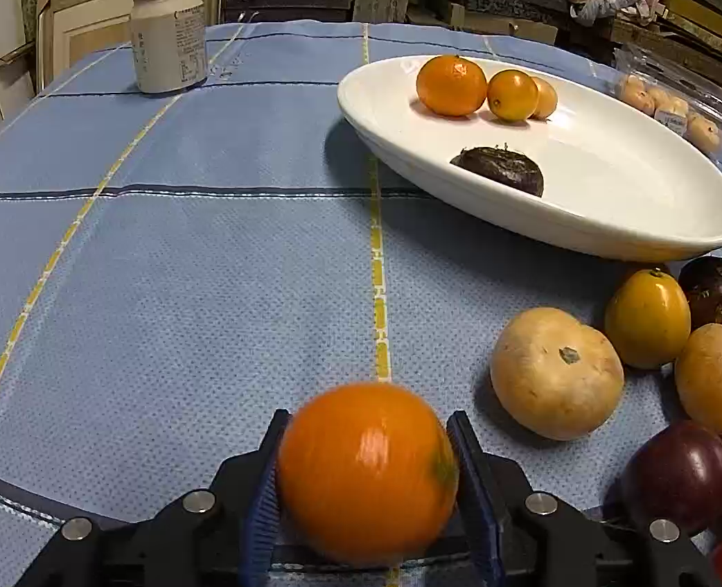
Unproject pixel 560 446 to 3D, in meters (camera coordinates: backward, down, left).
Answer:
(-0.127, 0.051, -0.068)

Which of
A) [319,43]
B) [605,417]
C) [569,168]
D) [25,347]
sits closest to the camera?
[605,417]

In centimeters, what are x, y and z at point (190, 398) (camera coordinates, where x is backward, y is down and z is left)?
(-13.1, 3.5, 5.7)

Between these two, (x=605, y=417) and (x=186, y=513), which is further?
(x=605, y=417)

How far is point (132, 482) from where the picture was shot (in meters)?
0.109

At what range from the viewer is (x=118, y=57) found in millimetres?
390

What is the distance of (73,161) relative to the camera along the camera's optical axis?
0.748 feet

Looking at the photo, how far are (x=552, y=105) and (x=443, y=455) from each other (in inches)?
11.44

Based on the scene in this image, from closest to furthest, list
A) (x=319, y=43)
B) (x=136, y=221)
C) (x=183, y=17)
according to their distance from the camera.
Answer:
1. (x=136, y=221)
2. (x=183, y=17)
3. (x=319, y=43)

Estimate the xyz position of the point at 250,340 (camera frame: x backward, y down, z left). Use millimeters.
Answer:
(-149, 17, 40)

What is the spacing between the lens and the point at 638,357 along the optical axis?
0.137m

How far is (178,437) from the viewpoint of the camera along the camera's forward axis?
121 millimetres

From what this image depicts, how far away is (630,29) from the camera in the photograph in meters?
0.921

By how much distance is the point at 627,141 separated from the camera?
0.274 m

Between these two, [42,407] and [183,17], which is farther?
[183,17]

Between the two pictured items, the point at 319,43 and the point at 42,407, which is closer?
the point at 42,407

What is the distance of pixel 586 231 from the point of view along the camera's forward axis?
0.456ft

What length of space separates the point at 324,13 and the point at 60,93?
40.10 inches

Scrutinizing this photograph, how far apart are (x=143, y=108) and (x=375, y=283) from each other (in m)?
0.259

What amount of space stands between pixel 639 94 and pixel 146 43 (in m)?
0.489

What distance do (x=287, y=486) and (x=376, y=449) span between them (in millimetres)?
23

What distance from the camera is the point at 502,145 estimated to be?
0.251m

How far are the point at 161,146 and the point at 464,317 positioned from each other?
0.214 metres
